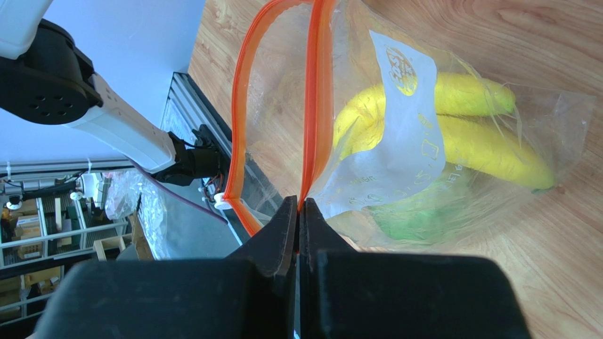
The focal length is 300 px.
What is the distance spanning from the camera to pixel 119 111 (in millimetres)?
394

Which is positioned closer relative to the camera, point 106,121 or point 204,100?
point 106,121

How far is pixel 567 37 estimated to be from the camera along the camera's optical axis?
0.245 metres

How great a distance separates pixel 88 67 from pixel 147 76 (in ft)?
1.425

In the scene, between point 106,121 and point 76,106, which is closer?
point 76,106

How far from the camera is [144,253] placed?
1.463 metres

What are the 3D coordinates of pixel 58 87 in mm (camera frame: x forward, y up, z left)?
(296, 79, 236)

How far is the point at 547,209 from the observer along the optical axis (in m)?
0.262

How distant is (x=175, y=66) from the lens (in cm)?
77.7

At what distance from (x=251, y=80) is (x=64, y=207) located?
4.652 m

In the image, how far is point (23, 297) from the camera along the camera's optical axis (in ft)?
12.266

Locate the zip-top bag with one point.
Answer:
(452, 106)

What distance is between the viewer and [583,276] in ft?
0.816

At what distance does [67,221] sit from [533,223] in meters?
4.918

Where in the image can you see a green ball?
[417, 219]

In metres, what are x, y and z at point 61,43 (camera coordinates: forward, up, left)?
(0.319, 0.133, 0.251)

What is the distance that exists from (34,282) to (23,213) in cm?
88.5

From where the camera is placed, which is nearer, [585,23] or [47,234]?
[585,23]

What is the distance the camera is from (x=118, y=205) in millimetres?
1009
